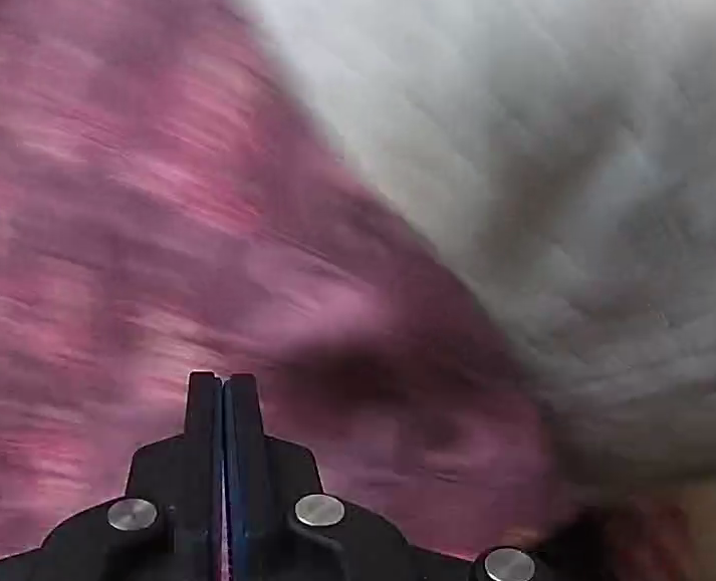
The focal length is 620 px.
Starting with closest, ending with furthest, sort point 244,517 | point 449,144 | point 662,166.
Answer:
point 244,517, point 662,166, point 449,144

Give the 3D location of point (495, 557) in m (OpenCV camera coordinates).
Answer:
(0.020, 0.036, 0.077)

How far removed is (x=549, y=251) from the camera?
135 mm

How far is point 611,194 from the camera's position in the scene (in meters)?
0.119

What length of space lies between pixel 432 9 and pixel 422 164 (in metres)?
0.036

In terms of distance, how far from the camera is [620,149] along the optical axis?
0.114 metres

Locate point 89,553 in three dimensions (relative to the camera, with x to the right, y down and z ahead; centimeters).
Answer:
(-3.2, 3.4, 6.8)

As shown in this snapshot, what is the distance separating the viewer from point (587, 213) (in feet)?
0.407

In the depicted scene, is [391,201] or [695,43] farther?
[391,201]

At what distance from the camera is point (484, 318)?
0.150m

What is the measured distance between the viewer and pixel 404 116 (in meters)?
0.142

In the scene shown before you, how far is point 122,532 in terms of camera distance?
0.073 meters

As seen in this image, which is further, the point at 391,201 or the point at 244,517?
the point at 391,201

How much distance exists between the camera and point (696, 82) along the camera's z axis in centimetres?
9.9

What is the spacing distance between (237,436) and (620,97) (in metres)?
0.094

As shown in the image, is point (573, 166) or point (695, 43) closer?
point (695, 43)

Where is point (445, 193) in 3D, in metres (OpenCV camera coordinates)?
(0.021, -0.022, 0.141)

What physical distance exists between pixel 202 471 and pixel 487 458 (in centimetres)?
8.2

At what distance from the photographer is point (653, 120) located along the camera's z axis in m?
0.108

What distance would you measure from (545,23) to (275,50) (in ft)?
0.276

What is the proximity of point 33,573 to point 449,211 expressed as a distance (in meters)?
0.112

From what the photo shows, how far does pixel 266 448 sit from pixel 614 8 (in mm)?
102

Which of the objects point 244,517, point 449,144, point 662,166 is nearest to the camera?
point 244,517
